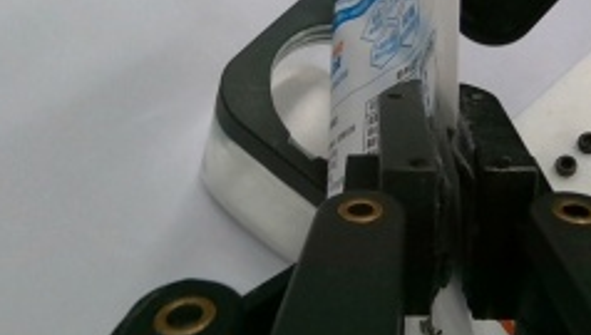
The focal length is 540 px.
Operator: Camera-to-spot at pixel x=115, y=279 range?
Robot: Approx. 22.6 cm
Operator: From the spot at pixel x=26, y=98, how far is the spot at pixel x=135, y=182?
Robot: Approx. 5.9 cm
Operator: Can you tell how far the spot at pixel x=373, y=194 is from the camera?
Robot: Approx. 7.8 cm
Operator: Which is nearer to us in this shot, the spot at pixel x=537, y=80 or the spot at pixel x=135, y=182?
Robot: The spot at pixel x=135, y=182
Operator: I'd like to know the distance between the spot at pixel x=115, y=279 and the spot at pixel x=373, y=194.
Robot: Approx. 17.2 cm
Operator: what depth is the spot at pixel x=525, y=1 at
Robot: Approx. 17.5 cm
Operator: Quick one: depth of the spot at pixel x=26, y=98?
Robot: Approx. 24.6 cm
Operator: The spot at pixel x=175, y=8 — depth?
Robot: Approx. 28.0 cm
